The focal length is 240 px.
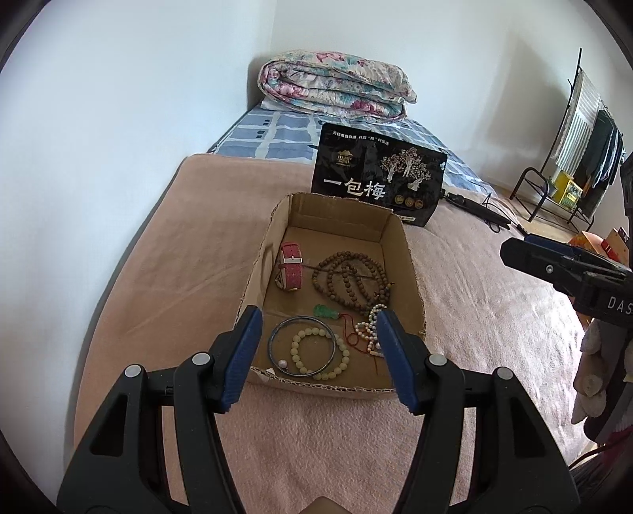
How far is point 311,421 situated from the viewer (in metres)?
0.194

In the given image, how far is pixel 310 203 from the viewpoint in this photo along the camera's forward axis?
0.362 metres

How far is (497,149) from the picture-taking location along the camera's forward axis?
1.538m

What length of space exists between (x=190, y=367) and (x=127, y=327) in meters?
0.245

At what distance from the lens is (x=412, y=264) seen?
277mm

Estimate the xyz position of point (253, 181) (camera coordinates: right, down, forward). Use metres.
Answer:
(-0.129, -0.137, 0.471)

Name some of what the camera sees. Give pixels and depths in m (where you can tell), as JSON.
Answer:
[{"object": "folded quilt", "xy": [332, 85], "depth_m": 0.916}, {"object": "dark bangle", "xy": [276, 336]}, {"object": "red watch", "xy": [291, 266], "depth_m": 0.261}, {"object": "clothes rack", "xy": [573, 157]}, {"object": "white pearl necklace", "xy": [370, 325]}, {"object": "pale bead bracelet", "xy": [320, 354]}]

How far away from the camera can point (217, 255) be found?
32.3cm

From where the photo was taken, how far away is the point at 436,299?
1.062 ft

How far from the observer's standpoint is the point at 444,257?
1.298 ft

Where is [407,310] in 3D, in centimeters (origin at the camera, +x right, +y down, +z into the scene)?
(10.1, 6.9, 25.5)

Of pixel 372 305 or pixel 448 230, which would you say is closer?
pixel 372 305

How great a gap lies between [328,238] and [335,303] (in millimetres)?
118

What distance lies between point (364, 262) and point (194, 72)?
0.546 metres

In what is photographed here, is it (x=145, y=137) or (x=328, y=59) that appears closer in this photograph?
(x=145, y=137)

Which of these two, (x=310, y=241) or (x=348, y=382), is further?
(x=310, y=241)

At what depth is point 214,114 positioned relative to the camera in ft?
1.947

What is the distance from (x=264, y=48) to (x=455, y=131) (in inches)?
57.12
